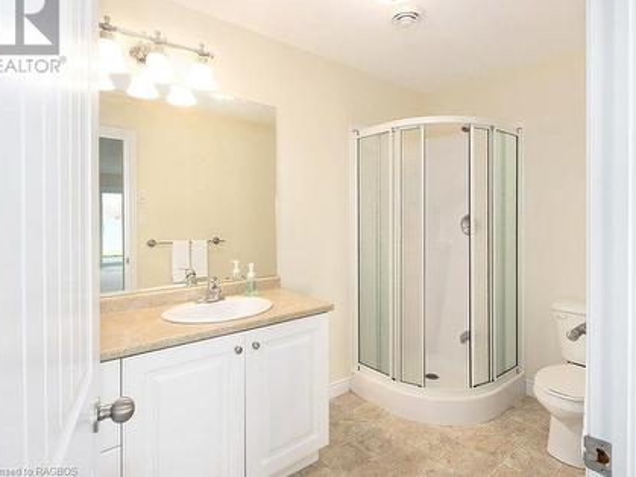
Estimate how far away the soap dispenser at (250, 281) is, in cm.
214.1
